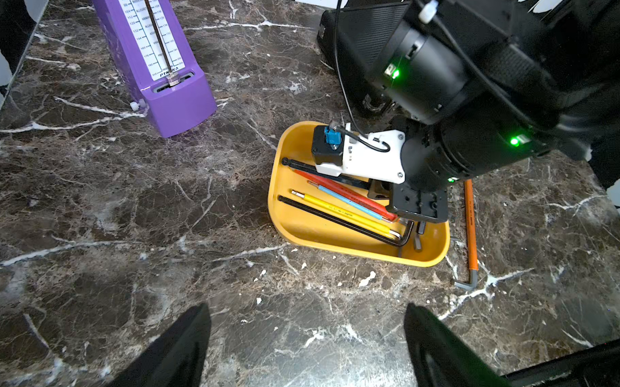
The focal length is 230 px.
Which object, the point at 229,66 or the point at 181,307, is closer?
the point at 181,307

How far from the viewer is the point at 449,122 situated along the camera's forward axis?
16.5 centimetres

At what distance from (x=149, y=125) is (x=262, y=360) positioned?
0.331 m

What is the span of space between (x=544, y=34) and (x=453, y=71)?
0.162ft

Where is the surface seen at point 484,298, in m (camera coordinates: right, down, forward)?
(0.265, 0.149, 0.350)

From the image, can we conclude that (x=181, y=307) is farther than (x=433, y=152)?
Yes

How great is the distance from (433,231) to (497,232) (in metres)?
0.173

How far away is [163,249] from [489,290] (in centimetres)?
47.1

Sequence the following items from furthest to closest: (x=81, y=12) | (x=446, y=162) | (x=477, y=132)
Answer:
(x=81, y=12) → (x=446, y=162) → (x=477, y=132)

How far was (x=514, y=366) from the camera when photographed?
1.060ft

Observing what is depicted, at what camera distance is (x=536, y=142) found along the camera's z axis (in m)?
0.132

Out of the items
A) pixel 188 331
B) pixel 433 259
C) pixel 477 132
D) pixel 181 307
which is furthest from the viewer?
pixel 433 259

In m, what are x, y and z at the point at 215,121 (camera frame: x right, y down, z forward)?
(-0.148, -0.107, 0.356)

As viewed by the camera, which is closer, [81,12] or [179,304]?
[179,304]

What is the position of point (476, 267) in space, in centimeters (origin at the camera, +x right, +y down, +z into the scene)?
(26.3, 11.0, 36.2)

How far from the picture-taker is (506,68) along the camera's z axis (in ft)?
0.383

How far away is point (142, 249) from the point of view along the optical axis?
10.83 inches

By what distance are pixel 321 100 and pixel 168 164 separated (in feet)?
0.887

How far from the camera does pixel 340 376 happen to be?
0.274 metres

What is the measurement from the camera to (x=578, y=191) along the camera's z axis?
1.601ft

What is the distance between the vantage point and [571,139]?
0.122 metres

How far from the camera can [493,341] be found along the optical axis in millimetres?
329
